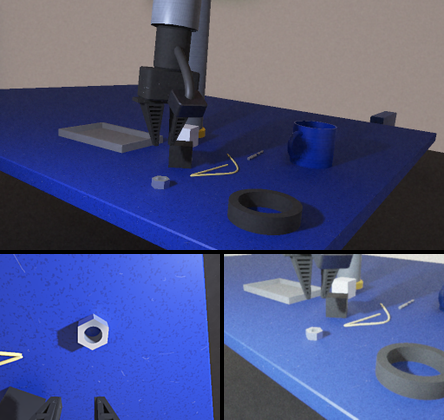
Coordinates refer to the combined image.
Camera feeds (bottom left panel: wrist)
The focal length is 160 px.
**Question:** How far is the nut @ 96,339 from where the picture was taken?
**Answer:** 143 mm.

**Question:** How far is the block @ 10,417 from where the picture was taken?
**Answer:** 136 mm.

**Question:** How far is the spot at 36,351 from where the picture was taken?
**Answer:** 147 mm.

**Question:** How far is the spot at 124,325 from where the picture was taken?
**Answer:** 148 mm.

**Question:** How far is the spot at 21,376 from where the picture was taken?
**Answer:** 158 mm.

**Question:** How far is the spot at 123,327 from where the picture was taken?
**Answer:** 149 mm.

